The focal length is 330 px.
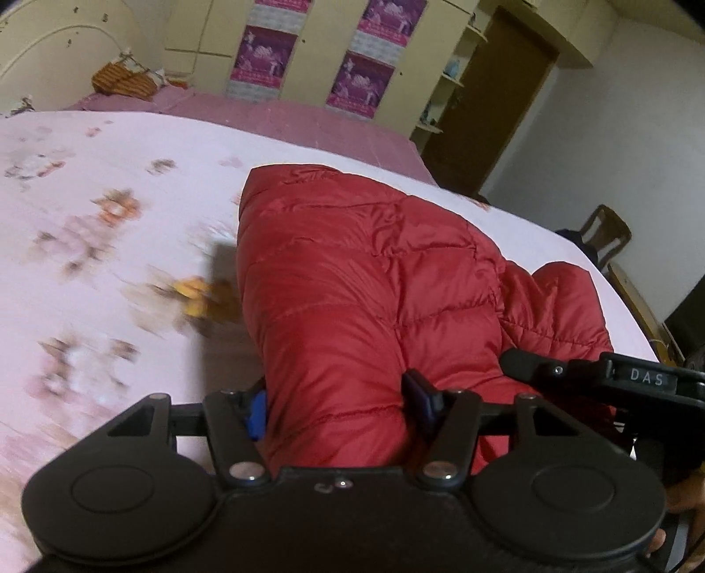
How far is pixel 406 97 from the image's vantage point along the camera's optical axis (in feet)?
6.979

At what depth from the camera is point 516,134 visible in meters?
2.792

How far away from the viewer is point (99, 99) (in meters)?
1.000

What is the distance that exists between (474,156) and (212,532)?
3551 mm

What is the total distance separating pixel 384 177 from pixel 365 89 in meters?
1.926

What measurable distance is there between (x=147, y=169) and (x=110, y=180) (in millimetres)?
60

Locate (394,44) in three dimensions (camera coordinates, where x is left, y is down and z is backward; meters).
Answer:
(-0.333, -1.825, -1.812)

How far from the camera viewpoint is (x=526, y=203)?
9.038ft

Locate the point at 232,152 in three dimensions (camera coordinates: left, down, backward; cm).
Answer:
(19.1, -24.4, -48.4)

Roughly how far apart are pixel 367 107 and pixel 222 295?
2.398 meters

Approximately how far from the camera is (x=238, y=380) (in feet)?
0.740

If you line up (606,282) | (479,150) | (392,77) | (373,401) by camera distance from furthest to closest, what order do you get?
(479,150)
(392,77)
(606,282)
(373,401)

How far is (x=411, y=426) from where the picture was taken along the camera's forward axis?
0.113m

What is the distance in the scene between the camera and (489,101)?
8.288ft

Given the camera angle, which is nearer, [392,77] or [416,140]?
[392,77]

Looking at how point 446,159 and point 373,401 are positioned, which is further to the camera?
point 446,159

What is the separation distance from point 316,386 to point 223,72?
2.532 m

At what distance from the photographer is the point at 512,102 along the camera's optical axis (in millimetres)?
2525

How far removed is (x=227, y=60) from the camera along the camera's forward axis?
1757 mm

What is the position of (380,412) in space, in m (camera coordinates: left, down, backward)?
(-0.012, 0.040, -0.111)

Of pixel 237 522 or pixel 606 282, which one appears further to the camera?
pixel 606 282

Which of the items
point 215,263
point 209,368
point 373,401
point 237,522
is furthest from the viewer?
point 215,263

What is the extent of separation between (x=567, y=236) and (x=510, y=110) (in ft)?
5.181
